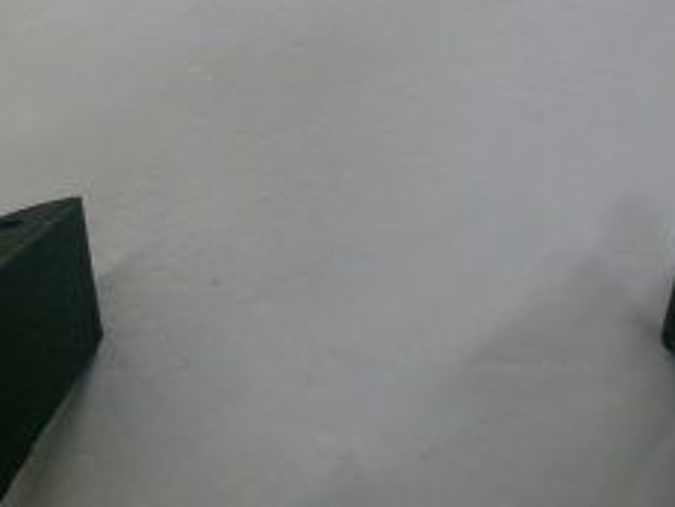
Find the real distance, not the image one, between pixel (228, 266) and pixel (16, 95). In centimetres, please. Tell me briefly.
Estimated: 5 centimeters.

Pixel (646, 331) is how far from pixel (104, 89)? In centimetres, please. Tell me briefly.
Looks like 10 centimeters.

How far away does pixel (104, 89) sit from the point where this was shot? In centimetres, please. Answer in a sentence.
It's 12 centimeters away.

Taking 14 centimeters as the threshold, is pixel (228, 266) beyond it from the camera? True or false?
false

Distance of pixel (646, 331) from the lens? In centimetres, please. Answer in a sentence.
The camera is 10 centimeters from pixel (646, 331).

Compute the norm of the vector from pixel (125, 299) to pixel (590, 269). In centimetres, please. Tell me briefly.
About 7 centimeters apart.

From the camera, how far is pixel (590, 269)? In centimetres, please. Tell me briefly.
Close to 10 centimeters.

